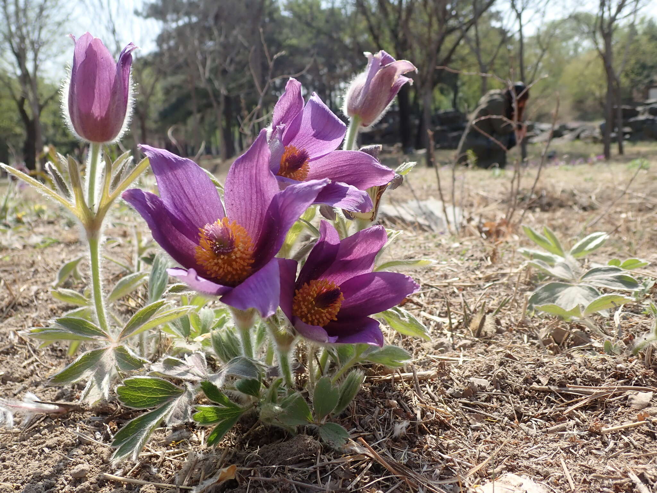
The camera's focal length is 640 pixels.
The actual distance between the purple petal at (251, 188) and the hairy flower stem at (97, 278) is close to 90 mm.
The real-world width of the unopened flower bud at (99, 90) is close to 20 mm.
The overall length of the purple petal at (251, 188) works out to 39 mm.
